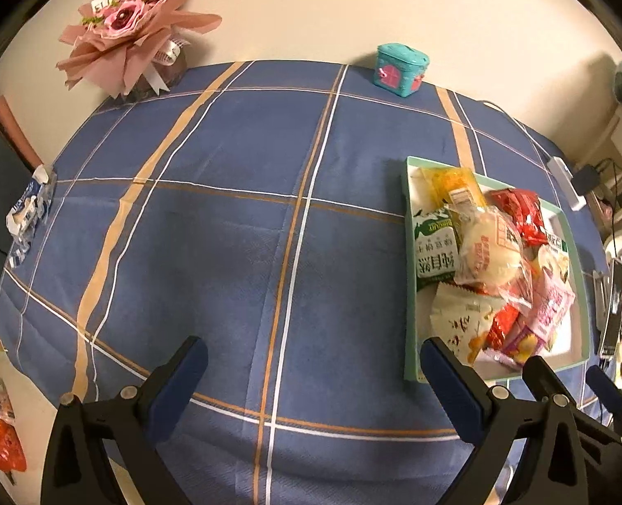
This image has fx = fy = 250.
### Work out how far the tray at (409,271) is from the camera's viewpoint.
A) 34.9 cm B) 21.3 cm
B) 21.3 cm

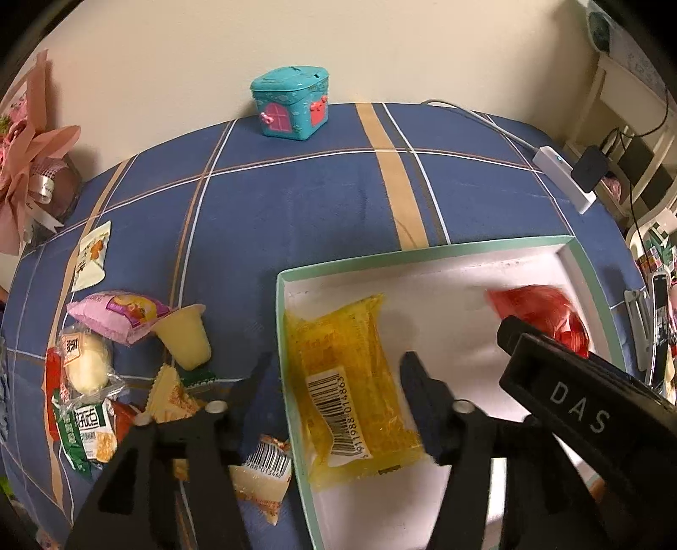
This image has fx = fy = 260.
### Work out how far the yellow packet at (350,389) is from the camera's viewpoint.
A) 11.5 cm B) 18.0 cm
A) 11.5 cm

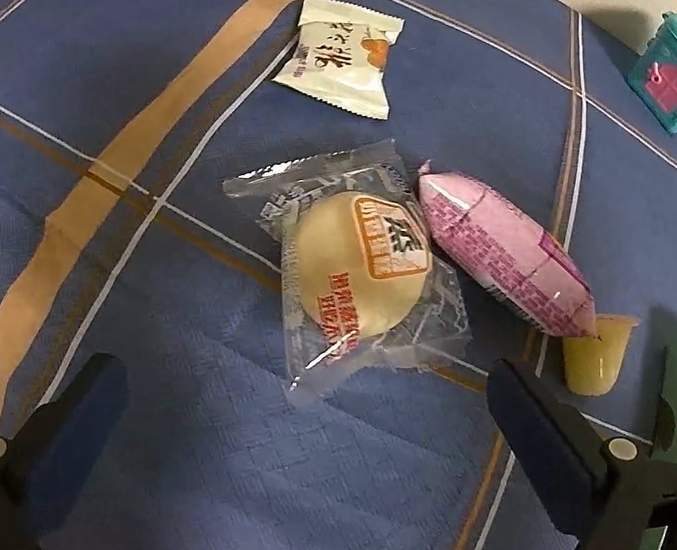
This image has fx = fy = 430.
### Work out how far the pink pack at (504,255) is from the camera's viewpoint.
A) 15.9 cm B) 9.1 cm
A) 15.9 cm

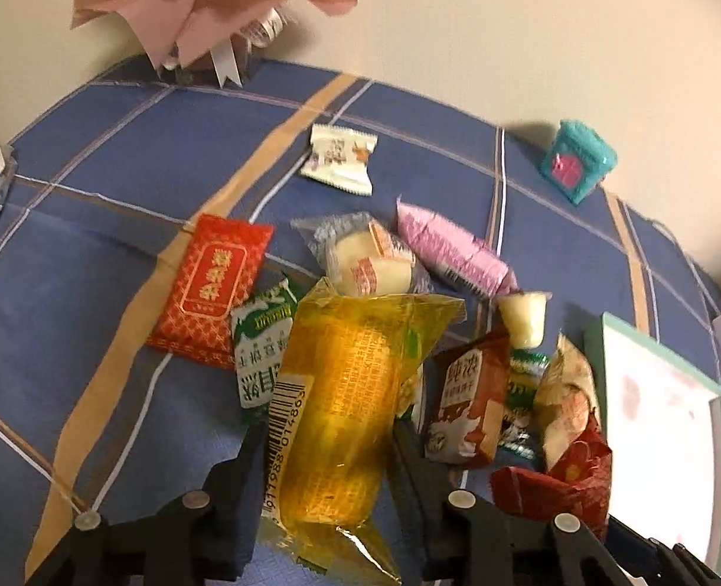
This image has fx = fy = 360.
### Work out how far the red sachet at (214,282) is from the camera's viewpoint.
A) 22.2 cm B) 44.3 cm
A) 22.2 cm

